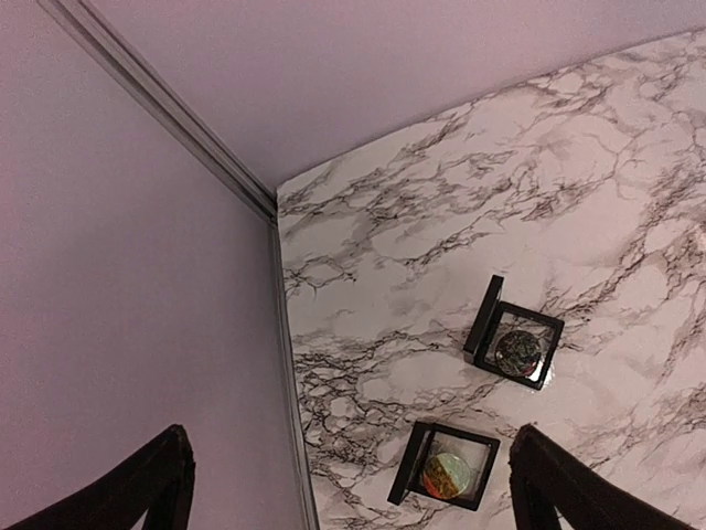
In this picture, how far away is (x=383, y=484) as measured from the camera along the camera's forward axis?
32.3cm

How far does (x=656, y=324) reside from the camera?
0.28 m

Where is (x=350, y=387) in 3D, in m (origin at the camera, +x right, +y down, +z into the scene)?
(0.000, 0.135, 0.384)

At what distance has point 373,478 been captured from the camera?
0.33 metres

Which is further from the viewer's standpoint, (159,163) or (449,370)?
(159,163)

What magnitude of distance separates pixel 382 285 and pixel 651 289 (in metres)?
0.29

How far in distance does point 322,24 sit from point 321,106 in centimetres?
12.0

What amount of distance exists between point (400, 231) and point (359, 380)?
0.587 feet

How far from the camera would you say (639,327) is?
0.931ft

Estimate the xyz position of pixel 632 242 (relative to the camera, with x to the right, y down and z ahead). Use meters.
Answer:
(0.297, -0.018, 0.319)

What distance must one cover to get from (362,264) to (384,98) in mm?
230

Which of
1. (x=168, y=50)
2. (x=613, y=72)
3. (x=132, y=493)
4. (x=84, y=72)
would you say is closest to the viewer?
(x=132, y=493)

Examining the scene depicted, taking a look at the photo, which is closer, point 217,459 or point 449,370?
point 217,459

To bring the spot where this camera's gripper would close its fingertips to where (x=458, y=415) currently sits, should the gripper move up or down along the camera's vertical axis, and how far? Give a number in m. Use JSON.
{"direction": "down", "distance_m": 0.095}

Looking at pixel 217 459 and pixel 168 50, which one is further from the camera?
pixel 168 50

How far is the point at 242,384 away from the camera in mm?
384

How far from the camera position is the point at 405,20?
0.39 m

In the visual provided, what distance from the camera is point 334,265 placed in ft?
1.51

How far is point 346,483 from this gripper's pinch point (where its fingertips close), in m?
0.30

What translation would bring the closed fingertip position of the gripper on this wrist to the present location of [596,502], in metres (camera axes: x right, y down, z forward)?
(0.048, -0.005, -0.040)

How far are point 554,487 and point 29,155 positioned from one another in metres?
0.36

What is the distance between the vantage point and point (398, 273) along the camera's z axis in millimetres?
421

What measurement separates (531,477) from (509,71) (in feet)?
1.75

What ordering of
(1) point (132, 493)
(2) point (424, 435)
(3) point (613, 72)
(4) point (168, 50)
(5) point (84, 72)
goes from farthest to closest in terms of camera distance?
(3) point (613, 72), (4) point (168, 50), (5) point (84, 72), (2) point (424, 435), (1) point (132, 493)

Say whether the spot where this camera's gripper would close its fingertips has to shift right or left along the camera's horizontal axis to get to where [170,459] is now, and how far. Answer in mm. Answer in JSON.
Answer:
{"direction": "left", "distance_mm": 46}

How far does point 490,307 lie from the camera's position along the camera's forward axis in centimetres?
28.8

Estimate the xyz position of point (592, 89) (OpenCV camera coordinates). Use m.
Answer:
(0.340, -0.237, 0.415)
